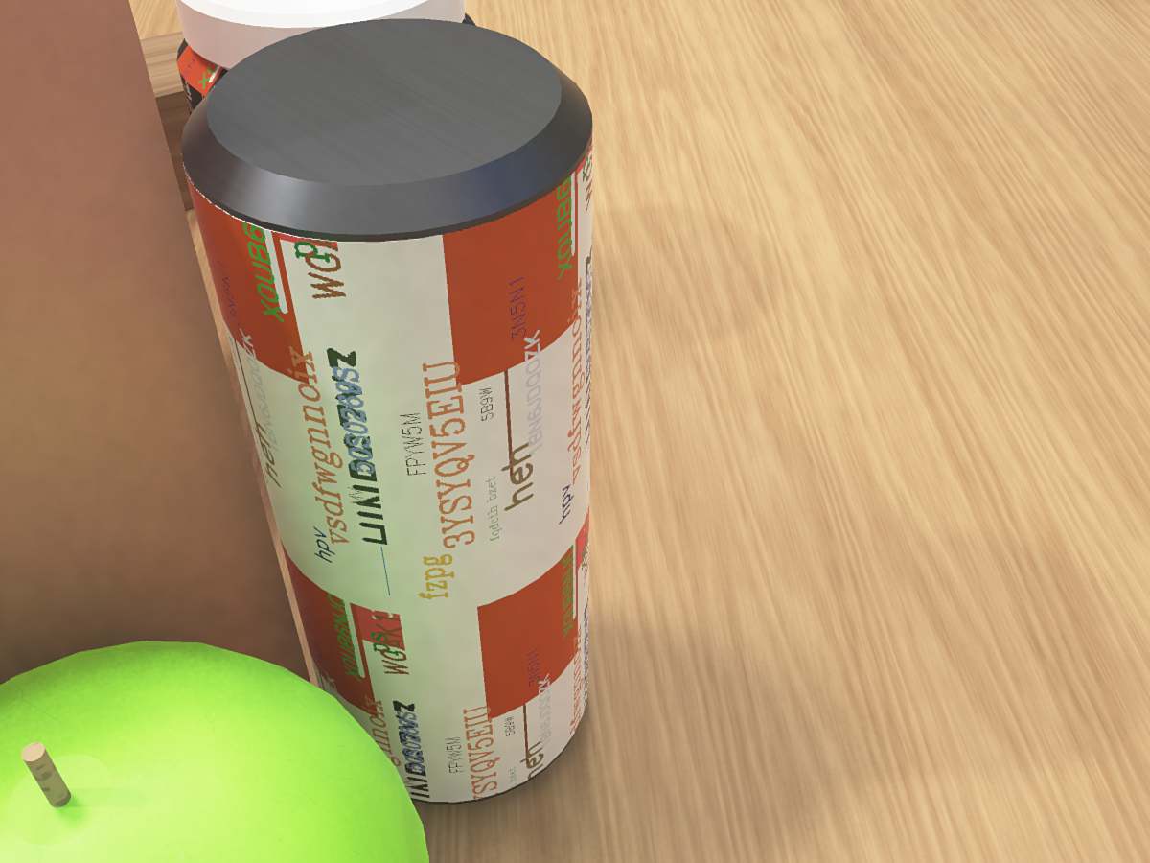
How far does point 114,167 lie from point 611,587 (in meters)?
0.15

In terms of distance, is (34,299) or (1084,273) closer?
(34,299)

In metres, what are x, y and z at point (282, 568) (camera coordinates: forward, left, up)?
(0.266, 0.067, -0.031)

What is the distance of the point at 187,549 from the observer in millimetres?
189

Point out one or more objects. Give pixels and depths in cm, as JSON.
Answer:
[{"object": "can", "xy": [417, 375], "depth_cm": 14.8}]

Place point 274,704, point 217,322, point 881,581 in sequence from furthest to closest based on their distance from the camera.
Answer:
1. point 217,322
2. point 881,581
3. point 274,704

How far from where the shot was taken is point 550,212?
0.469 feet

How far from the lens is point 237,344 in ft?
0.52

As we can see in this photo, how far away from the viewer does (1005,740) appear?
0.23 m

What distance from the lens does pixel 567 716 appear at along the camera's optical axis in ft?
0.73

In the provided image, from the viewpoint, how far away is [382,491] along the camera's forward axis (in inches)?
6.36

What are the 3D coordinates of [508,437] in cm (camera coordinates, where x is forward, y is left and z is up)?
(16.1, 0.9, -0.1)

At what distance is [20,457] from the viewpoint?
16.2cm

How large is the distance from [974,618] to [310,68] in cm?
18.2

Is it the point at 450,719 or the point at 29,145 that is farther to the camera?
the point at 450,719

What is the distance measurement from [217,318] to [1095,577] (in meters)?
0.24

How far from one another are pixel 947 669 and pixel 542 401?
13.0 cm

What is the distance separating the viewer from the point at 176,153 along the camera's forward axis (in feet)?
1.19
